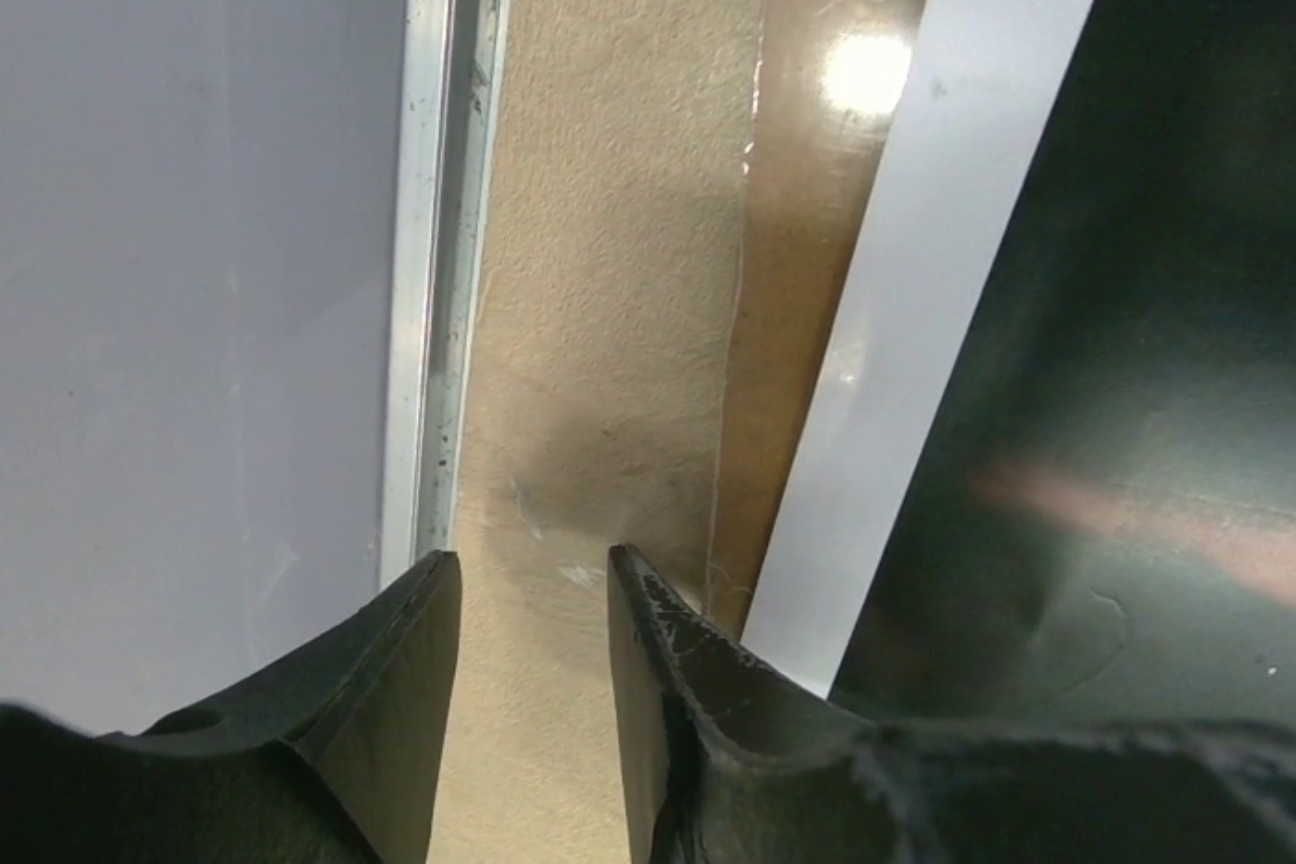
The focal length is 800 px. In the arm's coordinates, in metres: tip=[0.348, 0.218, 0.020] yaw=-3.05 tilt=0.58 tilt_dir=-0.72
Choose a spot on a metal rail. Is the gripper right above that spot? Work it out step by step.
Metal rail: pixel (430, 254)
Spot straight below the gripper: (556, 539)
Error right in the image ≈ -0.034 m
Error up in the image ≈ 0.050 m
Image right, in the arm's axes = (cos(yaw), sin(yaw)) = (cos(-3.05), sin(-3.05)) = (-0.996, -0.091)
Image up, in the arm's axes = (-sin(yaw), cos(yaw)) = (0.091, -0.996)
Move = error right * image right + error up * image up = -0.034 * (-0.996, -0.091) + 0.050 * (0.091, -0.996) = (0.038, -0.047) m
Goal = tip + move = (0.348, 0.218) + (0.038, -0.047) = (0.386, 0.171) m
Length of the move = sqrt(0.038^2 + (-0.047)^2) = 0.060 m
Lined up (within 0.02 m)? 0.060 >= 0.02, so no
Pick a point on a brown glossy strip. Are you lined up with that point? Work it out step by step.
Brown glossy strip: pixel (789, 254)
Spot straight below the gripper: (556, 539)
Error right in the image ≈ 0.039 m
Error up in the image ≈ 0.061 m
Image right, in the arm's axes = (cos(yaw), sin(yaw)) = (cos(-3.05), sin(-3.05)) = (-0.996, -0.091)
Image up, in the arm's axes = (-sin(yaw), cos(yaw)) = (0.091, -0.996)
Move = error right * image right + error up * image up = 0.039 * (-0.996, -0.091) + 0.061 * (0.091, -0.996) = (-0.033, -0.064) m
Goal = tip + move = (0.348, 0.218) + (-0.033, -0.064) = (0.315, 0.154) m
Length of the move = sqrt((-0.033)^2 + (-0.064)^2) = 0.072 m
Lined up (within 0.02 m)? 0.072 >= 0.02, so no
